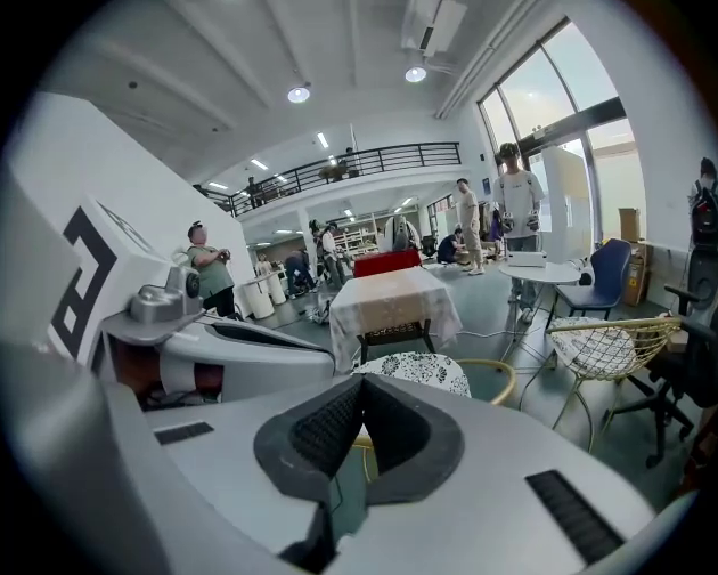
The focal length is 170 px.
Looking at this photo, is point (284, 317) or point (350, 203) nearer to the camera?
point (284, 317)

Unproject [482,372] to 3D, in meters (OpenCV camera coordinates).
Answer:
(0.828, 0.572, 0.936)

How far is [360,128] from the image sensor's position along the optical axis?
11.969 ft

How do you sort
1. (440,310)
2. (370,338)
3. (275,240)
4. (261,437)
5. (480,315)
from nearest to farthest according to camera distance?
(261,437)
(440,310)
(370,338)
(480,315)
(275,240)

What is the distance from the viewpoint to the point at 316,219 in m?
5.445

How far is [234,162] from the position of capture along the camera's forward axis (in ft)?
11.759

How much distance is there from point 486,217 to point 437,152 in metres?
2.441

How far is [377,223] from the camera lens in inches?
224.66

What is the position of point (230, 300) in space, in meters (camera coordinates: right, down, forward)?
(-1.585, 0.160, 1.858)

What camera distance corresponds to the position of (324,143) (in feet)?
12.824

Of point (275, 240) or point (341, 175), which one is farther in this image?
point (275, 240)

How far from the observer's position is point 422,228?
582.5 cm

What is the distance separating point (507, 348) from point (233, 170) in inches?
263.70

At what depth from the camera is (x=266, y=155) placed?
12.579 feet

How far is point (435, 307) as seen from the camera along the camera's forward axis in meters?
0.831

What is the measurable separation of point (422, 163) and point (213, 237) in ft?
17.780

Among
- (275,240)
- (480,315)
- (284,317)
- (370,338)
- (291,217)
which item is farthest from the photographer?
(275,240)

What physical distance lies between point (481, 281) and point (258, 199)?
6182 millimetres

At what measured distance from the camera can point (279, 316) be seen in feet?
9.877

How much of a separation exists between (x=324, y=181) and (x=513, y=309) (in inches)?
208.77

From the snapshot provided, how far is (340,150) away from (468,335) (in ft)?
17.890

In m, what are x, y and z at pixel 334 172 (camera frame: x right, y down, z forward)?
(-0.717, -3.291, 4.413)

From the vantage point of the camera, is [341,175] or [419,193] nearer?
[341,175]
